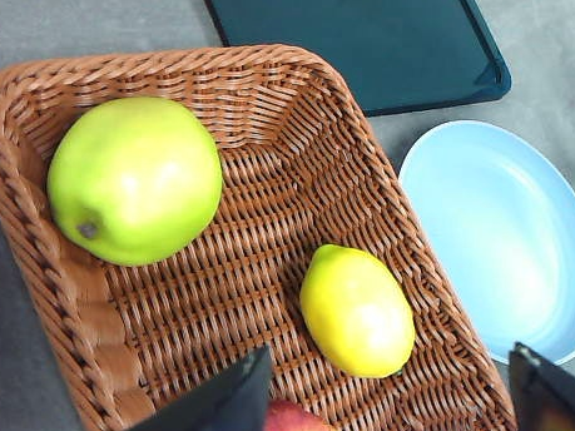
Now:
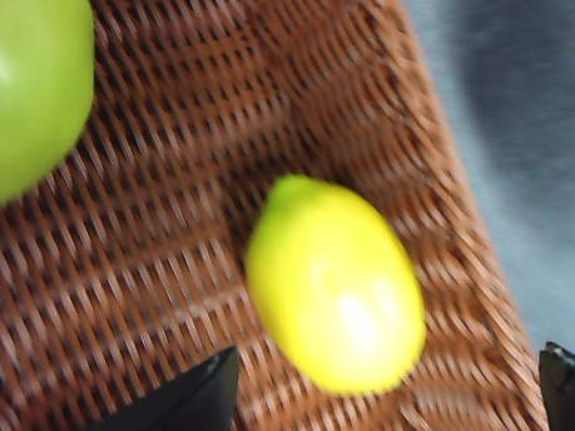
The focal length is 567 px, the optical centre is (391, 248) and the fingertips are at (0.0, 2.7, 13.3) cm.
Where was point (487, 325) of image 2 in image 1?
[455, 331]
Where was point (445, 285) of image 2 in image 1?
[425, 311]
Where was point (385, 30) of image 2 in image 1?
[375, 163]
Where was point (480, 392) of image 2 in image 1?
[456, 384]
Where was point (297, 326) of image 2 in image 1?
[340, 328]
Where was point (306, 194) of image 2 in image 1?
[339, 250]
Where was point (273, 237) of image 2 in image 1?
[323, 274]
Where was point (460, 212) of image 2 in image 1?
[430, 261]
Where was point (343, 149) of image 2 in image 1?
[350, 236]
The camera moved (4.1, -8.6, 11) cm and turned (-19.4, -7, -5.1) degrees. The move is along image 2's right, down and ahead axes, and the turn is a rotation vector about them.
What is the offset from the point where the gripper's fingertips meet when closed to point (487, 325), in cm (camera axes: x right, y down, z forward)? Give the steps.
In image 1: (455, 331)
Lens distortion: small
Without the rotation = (455, 331) rotated by (19.4, 7, 5.1) degrees = (529, 146)
Shift in y = 146 − 325 = -179 px
Pixels from centre = 146 − 248 = -102 px
Depth = (focal length × move down − pixels from centre × move ahead) ÷ shift = (567 × (-8.6) − (-102) × 11) ÷ (-179) = (-4876.2 − (-1122)) ÷ (-179) = -3754.2 ÷ (-179) = 21.0 cm
Right of the camera = (x − centre x) × depth ÷ focal length = (487 − 391) × 21.0 ÷ 567 = 3.6 cm
Down from the camera = (y − centre y) × depth ÷ focal length = (325 − 248) × 21.0 ÷ 567 = 2.9 cm
Offset = (right, down, depth) − fingertips = (3.6, 2.9, 21.0) − (0.0, 2.7, 13.3) = (3.6, 0.2, 7.7) cm
Would the fingertips close on that exact spot? no
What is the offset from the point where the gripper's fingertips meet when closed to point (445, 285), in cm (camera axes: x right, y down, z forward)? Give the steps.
In image 1: (425, 311)
Lens distortion: small
Without the rotation = (425, 311) rotated by (19.4, 7, 5.1) degrees = (500, 122)
Shift in y = 122 − 285 = -163 px
Pixels from centre = 122 − 248 = -126 px
Depth = (focal length × move down − pixels from centre × move ahead) ÷ shift = (567 × (-8.6) − (-126) × 11) ÷ (-163) = (-4876.2 − (-1386)) ÷ (-163) = -3490.2 ÷ (-163) = 21.4 cm
Right of the camera = (x − centre x) × depth ÷ focal length = (445 − 391) × 21.4 ÷ 567 = 2.0 cm
Down from the camera = (y − centre y) × depth ÷ focal length = (285 − 248) × 21.4 ÷ 567 = 1.4 cm
Offset = (right, down, depth) − fingertips = (2.0, 1.4, 21.4) − (0.0, 2.7, 13.3) = (2.0, -1.3, 8.1) cm
Would the fingertips close on that exact spot? no
